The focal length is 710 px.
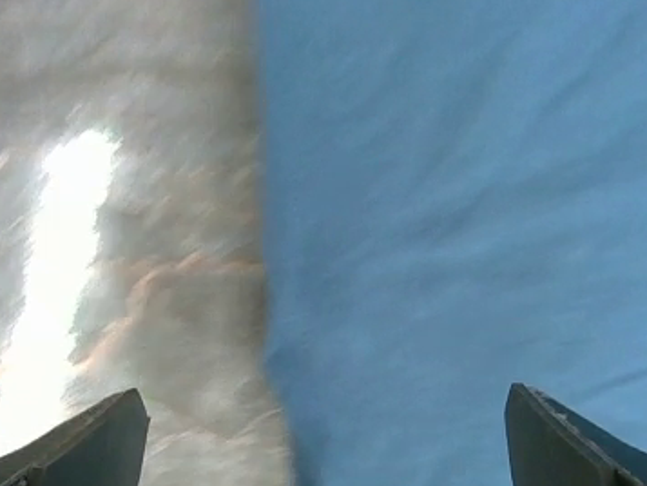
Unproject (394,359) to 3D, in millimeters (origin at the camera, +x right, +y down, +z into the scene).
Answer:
(23, 39, 230)

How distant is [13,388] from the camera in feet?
0.691

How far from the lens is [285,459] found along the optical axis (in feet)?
0.745

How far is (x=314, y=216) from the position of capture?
22.1cm

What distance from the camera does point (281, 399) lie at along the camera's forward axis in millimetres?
225

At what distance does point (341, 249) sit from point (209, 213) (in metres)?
0.042

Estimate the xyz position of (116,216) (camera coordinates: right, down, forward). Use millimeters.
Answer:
(-61, -7, 212)

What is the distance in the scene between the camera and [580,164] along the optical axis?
23.5cm

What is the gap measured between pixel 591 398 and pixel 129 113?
0.179 metres

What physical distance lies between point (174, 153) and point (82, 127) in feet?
0.088

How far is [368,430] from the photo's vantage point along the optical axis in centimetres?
23.1

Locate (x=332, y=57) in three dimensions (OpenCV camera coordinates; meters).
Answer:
(0.003, -0.055, 0.218)

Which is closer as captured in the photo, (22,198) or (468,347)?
(22,198)

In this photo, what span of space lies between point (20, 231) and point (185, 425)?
0.076 metres

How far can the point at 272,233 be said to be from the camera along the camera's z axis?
220 mm

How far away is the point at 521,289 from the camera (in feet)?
0.771

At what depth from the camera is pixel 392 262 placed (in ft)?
0.744

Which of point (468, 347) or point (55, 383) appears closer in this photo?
point (55, 383)

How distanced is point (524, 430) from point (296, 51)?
0.435ft

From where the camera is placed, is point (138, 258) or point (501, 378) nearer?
point (138, 258)

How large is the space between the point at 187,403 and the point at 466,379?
0.092 metres
